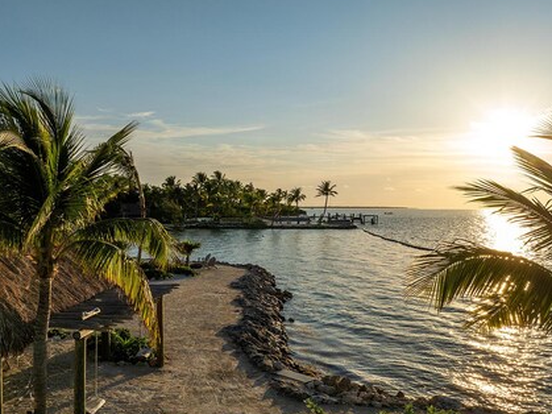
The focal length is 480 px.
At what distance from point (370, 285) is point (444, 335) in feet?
39.9

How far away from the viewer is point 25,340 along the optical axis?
9.24 m

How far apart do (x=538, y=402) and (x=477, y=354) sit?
500 cm

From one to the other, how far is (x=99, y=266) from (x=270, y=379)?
6726mm

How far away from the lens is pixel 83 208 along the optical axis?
22.4 feet

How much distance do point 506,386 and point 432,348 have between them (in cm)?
397

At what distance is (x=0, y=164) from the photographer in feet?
22.4

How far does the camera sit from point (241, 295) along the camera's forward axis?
937 inches

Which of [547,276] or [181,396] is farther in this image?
[181,396]

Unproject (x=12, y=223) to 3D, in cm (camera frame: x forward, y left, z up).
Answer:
(688, 391, -25)

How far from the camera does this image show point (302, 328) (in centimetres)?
2237

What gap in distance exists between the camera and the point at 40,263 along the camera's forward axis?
7168mm

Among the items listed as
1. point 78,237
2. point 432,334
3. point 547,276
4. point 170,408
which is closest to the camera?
point 547,276

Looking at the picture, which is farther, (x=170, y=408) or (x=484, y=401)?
(x=484, y=401)

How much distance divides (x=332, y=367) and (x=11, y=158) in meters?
13.3

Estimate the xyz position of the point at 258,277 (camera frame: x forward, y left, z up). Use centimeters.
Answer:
(3032, 112, -446)

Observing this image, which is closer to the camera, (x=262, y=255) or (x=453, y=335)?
(x=453, y=335)

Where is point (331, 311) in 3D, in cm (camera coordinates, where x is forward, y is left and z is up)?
(2584, -290, -558)

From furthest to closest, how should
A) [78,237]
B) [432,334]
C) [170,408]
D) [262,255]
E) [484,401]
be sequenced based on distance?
[262,255] > [432,334] > [484,401] > [170,408] > [78,237]

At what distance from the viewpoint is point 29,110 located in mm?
6889

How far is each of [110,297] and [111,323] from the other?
2.98 meters

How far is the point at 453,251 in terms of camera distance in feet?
21.8

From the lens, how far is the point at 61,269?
43.2 ft
